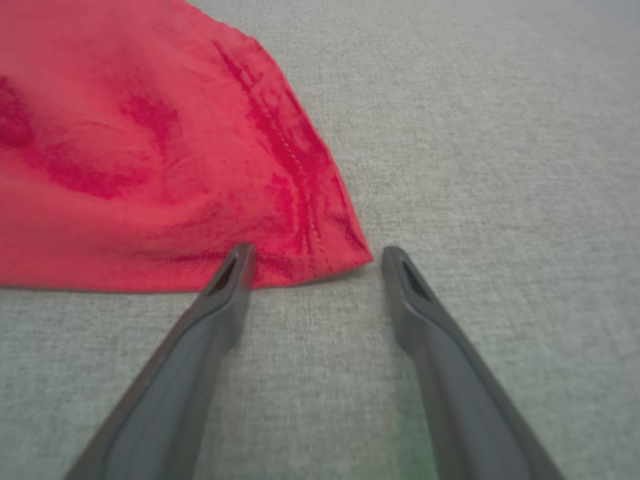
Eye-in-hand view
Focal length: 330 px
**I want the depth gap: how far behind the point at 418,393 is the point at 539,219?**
About 3 cm.

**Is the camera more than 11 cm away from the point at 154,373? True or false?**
False.

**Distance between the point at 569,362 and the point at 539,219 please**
About 5 cm.

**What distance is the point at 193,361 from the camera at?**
About 7 cm.

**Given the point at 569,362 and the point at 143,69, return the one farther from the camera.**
The point at 143,69.

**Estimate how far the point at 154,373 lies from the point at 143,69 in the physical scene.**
About 13 cm.

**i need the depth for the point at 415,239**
About 11 cm.

